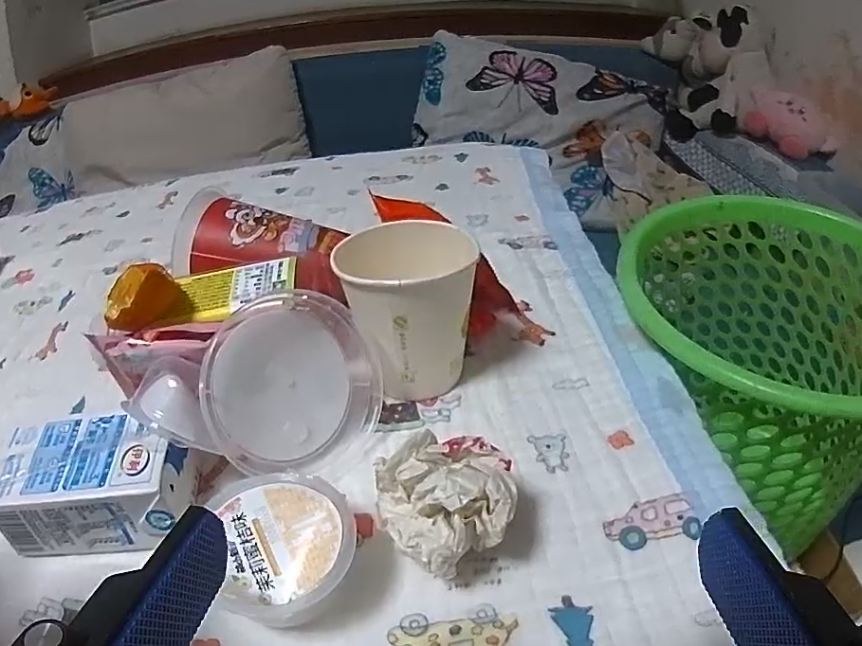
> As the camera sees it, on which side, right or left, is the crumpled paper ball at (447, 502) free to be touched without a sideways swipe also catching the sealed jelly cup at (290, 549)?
right
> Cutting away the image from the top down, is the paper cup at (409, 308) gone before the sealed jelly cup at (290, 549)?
yes
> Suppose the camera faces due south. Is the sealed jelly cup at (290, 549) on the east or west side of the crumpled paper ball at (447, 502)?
east
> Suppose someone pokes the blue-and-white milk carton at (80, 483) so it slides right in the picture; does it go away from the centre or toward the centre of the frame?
toward the centre
